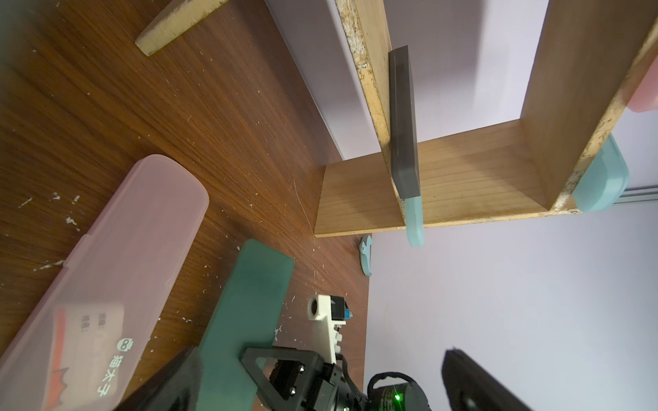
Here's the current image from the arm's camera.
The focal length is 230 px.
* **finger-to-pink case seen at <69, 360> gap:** 7.8 inches
